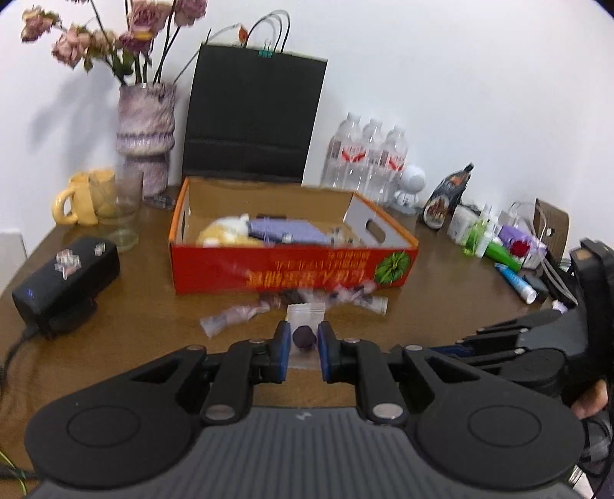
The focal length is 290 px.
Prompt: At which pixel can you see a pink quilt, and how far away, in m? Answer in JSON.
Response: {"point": null, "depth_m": null}

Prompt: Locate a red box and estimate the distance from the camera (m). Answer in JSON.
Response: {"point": [292, 269], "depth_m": 0.338}

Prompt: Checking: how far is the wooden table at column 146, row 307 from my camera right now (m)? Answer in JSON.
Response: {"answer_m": 0.284}

